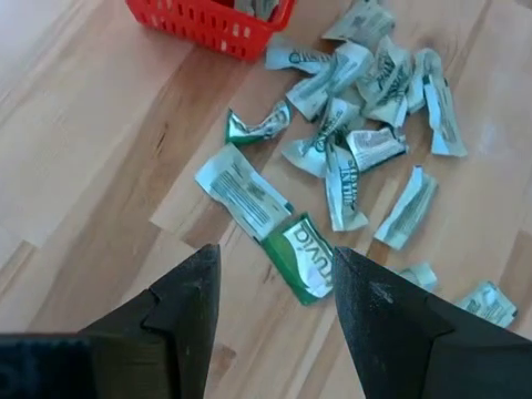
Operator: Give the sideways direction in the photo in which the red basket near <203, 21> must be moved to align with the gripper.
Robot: Right
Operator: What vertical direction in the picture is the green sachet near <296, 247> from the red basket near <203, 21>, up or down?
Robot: Down
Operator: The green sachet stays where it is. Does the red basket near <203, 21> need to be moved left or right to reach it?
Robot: Right
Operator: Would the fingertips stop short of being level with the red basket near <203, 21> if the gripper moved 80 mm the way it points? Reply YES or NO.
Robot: YES
